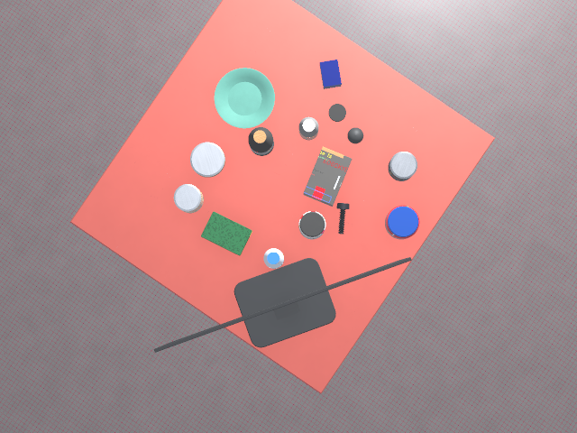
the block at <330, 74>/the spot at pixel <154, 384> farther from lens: spot at pixel <154, 384>
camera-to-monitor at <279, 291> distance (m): 4.76
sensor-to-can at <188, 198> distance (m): 4.66
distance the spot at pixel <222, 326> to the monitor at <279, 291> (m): 0.52
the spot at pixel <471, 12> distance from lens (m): 5.60
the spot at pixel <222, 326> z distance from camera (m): 4.26
